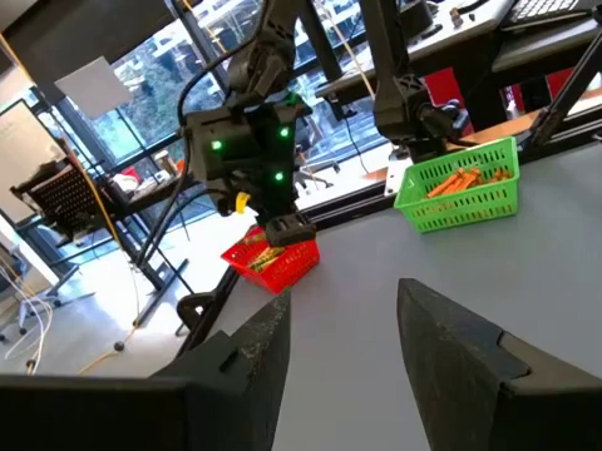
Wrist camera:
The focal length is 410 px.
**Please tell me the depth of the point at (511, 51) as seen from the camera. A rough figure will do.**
About 82 cm.

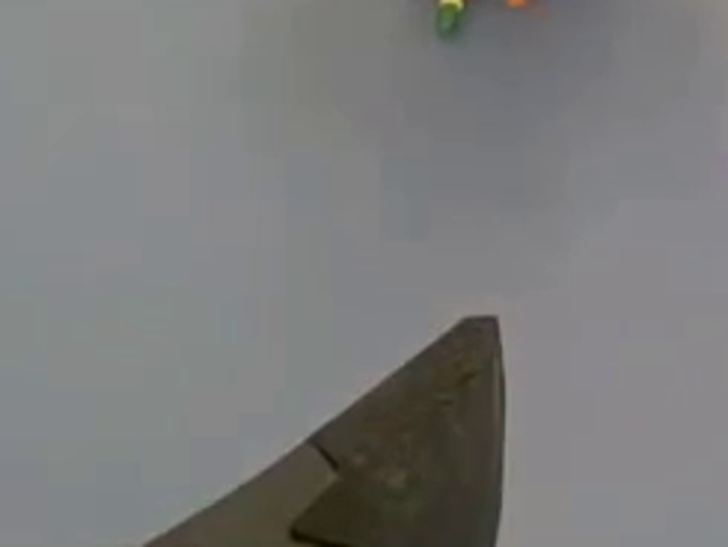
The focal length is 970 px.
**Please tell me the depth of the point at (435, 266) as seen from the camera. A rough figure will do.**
About 31 cm.

